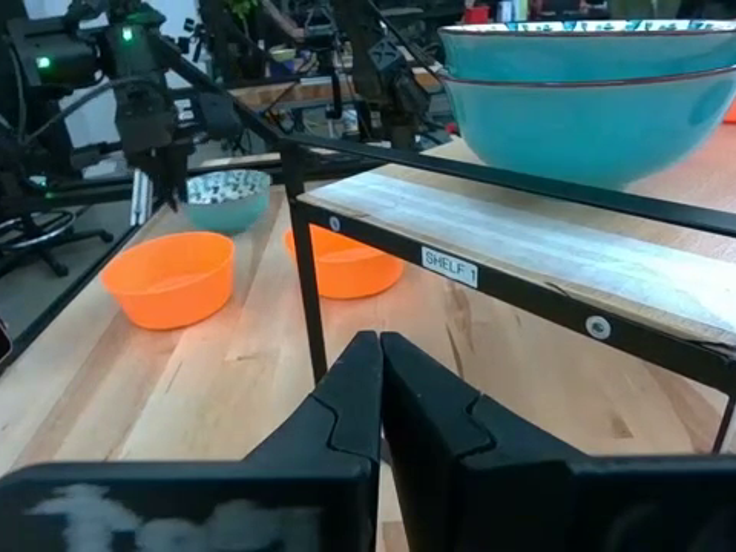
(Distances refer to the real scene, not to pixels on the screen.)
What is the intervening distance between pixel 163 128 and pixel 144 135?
2.0 centimetres

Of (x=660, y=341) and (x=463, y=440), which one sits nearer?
(x=463, y=440)

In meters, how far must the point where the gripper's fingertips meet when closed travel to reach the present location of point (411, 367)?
0.023

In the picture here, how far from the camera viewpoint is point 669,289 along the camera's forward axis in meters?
0.161

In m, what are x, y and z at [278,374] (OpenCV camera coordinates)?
(-0.066, 0.072, 0.362)

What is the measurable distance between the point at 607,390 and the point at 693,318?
0.630 ft

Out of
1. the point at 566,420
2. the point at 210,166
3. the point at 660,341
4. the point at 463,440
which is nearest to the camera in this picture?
the point at 463,440

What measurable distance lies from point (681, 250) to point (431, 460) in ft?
0.500

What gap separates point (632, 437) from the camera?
28.7cm

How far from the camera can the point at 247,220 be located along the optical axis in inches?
23.90

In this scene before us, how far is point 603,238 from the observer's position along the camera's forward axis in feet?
0.640

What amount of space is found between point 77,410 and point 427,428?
35.6 centimetres

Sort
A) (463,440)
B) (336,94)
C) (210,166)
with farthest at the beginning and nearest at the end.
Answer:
(336,94) > (210,166) > (463,440)

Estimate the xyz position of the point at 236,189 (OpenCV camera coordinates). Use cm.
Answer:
(-16.1, -10.6, 60.3)

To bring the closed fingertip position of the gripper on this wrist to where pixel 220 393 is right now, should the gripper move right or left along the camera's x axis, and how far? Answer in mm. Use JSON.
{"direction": "left", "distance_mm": 110}

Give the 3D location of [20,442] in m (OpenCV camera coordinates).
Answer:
(-0.235, 0.112, 0.322)

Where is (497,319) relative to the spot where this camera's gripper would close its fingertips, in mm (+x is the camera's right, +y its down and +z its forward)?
(96, 15, 287)

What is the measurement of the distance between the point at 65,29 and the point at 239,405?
41.2 cm

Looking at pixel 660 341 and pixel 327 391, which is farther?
pixel 660 341

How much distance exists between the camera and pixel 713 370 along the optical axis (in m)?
0.140

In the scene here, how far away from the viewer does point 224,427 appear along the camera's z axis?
319 millimetres

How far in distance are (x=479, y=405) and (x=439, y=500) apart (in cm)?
1.4

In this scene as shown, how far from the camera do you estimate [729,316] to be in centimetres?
14.6

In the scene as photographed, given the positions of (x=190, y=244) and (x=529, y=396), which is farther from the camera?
(x=190, y=244)

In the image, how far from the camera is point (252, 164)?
2.601 feet

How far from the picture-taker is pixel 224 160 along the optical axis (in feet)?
2.765

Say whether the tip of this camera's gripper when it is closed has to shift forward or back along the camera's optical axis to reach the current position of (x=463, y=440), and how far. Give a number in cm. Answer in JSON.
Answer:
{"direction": "back", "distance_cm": 4.6}
